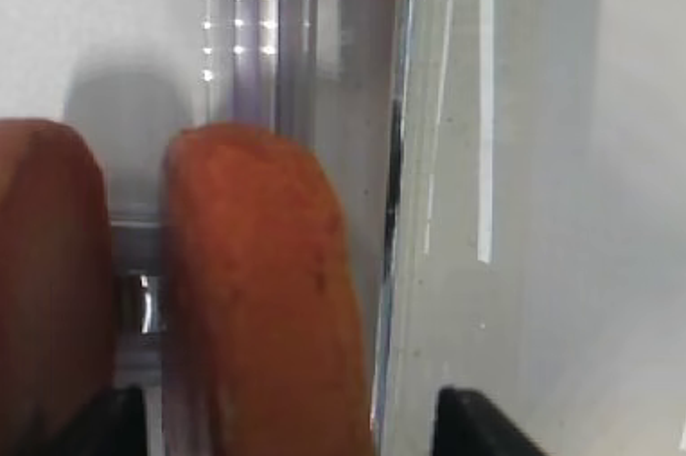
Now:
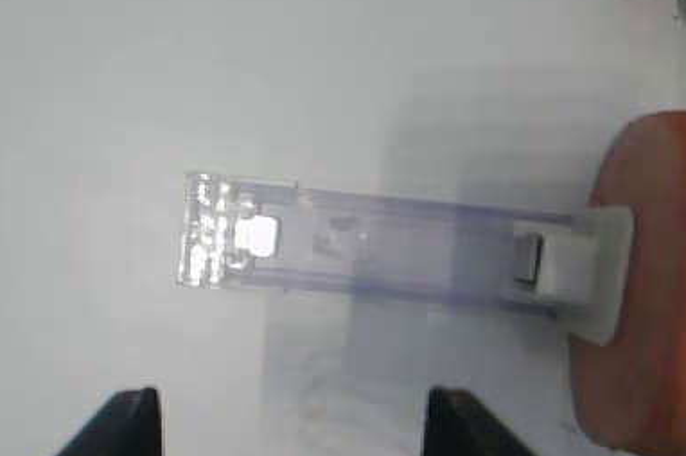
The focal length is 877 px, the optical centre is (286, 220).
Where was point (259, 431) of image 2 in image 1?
out of view
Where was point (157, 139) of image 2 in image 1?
out of view
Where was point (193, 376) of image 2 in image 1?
out of view
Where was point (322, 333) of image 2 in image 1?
out of view
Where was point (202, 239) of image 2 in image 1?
out of view
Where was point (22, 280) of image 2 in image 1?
out of view
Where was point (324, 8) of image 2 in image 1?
out of view
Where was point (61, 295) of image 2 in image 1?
out of view
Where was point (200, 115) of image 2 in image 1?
out of view
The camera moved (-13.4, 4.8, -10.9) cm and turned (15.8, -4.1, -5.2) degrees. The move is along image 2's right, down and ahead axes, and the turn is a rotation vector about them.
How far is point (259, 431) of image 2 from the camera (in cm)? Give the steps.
Same point in image 1: out of view, so can't triangulate
Depth ≈ 29.6 cm
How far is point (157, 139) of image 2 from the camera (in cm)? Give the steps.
Same point in image 1: out of view, so can't triangulate
Depth ≈ 29.7 cm
